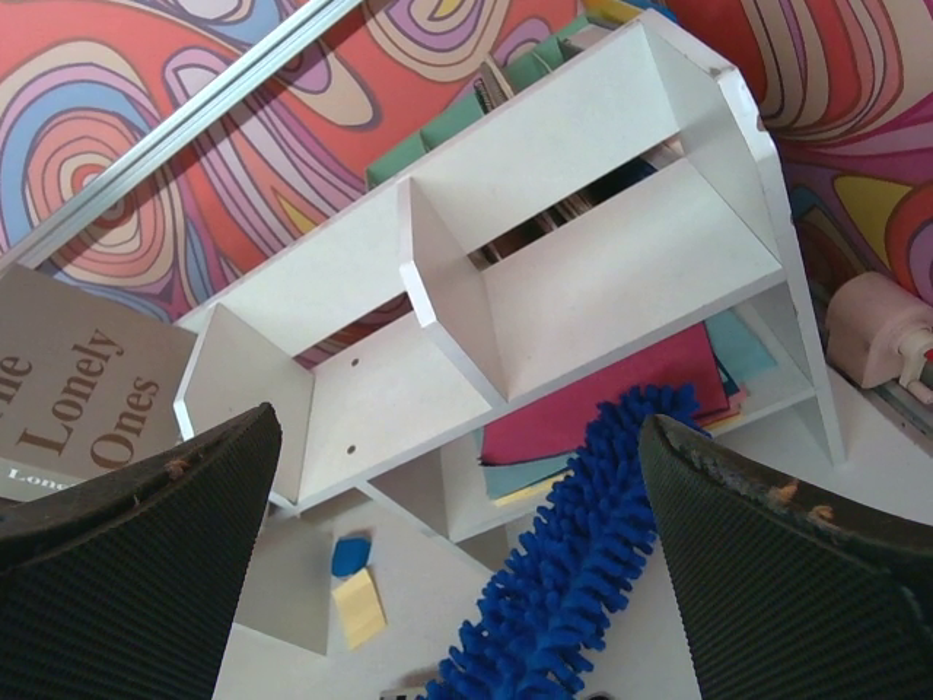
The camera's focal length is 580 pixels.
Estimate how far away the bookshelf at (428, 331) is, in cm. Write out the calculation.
Real size ≈ 39.7 cm
Opposite edges: (175, 405), (792, 226)
Apparent size = √((792 - 175)² + (405 - 226)²) = 642 px
Distance = focal length × real size / apparent size = 580 × 39.7 / 642 = 35.9 cm
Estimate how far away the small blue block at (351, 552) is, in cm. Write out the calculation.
Real size ≈ 4.4 cm
Opposite edges: (351, 537), (351, 575)
Apparent size = 575 - 537 = 38 px
Distance = focal length × real size / apparent size = 580 × 4.4 / 38 = 67.2 cm
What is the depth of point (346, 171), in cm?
72.9
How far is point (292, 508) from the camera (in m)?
0.44
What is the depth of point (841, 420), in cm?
50.4
